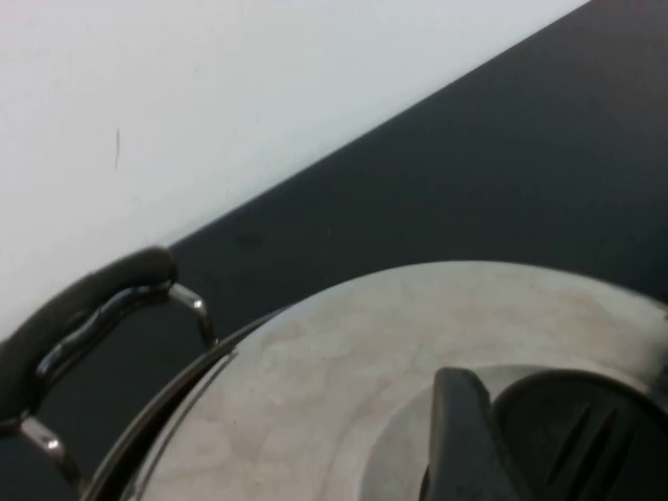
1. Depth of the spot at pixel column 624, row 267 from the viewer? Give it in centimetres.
42.8cm.
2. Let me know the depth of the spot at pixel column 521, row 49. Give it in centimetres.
65.6cm.
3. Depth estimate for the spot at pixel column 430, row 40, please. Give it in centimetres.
53.3cm.
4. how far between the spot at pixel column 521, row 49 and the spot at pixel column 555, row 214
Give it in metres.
0.266m.
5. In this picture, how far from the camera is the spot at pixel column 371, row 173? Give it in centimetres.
50.4cm.
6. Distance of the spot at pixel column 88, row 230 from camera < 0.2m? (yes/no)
No.
